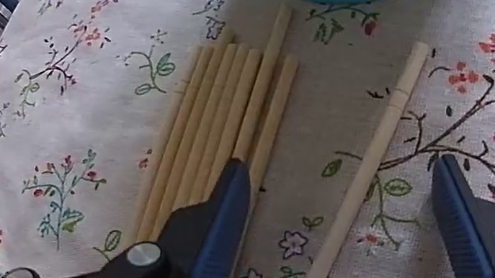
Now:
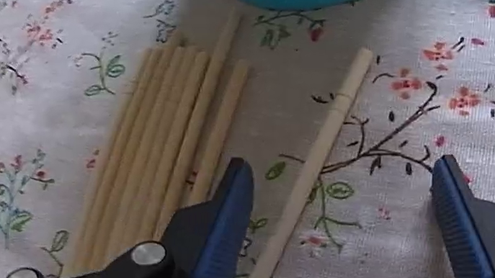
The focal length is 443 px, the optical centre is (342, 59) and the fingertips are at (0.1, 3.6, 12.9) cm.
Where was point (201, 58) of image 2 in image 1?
[253, 55]
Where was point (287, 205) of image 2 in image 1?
[344, 203]
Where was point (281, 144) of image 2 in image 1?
[336, 141]
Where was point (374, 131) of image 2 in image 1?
[431, 126]
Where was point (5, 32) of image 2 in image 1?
[50, 32]
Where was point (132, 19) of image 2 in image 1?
[180, 16]
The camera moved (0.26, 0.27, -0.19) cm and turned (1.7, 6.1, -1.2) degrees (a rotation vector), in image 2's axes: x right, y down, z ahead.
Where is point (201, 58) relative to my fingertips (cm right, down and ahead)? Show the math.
In image 1: (253, 55)
Lens distortion: small
Corrected for the turn = (253, 55) rotated by (-1.7, -6.1, 1.2) degrees = (203, 66)
Parallax in y = 66 - 58 = 8 px, too small to triangulate
Estimated depth ~ 16.3 cm
Right of the camera ~ -5.4 cm
Down from the camera ~ 0.0 cm
Offset = (right, down, depth) - fingertips = (-5.4, 0.0, 16.3) - (0.1, 3.6, 12.9) = (-5.5, -3.6, 3.4) cm
Between the fingers? no
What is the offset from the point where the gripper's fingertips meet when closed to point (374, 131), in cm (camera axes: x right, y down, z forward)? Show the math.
In image 1: (431, 126)
Lens distortion: small
Corrected for the turn = (431, 126) rotated by (-1.7, -6.1, 1.2) degrees = (382, 140)
Parallax in y = 140 - 131 = 9 px, too small to triangulate
Estimated depth ~ 13.7 cm
Right of the camera = (x - centre x) * depth / focal length = (374 - 342) * 13.7 / 443 = 1.0 cm
Down from the camera = (y - centre y) * depth / focal length = (131 - 59) * 13.7 / 443 = 2.2 cm
Offset = (right, down, depth) - fingertips = (1.0, 2.2, 13.7) - (0.1, 3.6, 12.9) = (0.9, -1.4, 0.8) cm
Between the fingers? maybe
